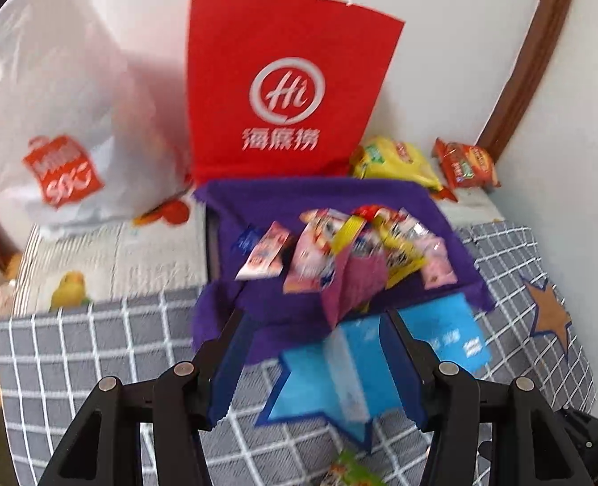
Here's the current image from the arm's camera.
**does the surface at (297, 122) sit further than 10 centimetres away from the lens**
Yep

**Please report the distance between the lens and the surface at (507, 223). A rough figure will do.**
46 centimetres

**Depth reading at the surface at (163, 351)? A rough figure will do.**
22 centimetres

